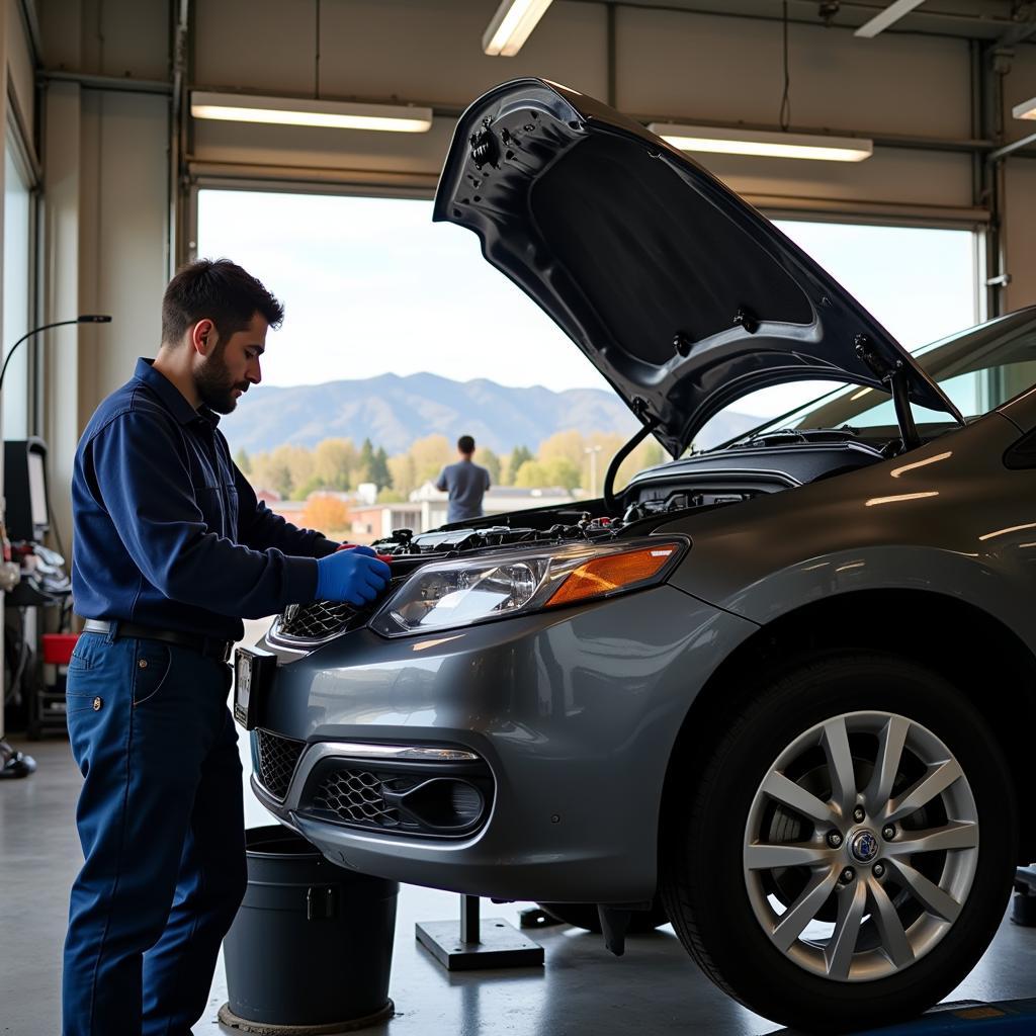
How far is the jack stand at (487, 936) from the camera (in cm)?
280.3
